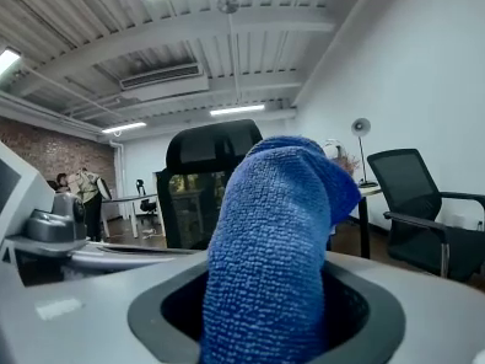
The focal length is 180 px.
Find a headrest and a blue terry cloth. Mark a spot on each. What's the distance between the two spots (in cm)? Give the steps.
Headrest: pixel (211, 148), depth: about 59.9 cm
Blue terry cloth: pixel (271, 182), depth: about 7.8 cm
Gap in the image plane: about 18.6 cm
Depth gap = 59.9 - 7.8 = 52.1 cm
Total distance = sqrt(gap in the image plane^2 + depth gap^2) = sqrt(18.6^2 + 52.1^2) = 55.3 cm
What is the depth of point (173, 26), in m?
1.83
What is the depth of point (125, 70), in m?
2.64
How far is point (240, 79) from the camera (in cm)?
362.8
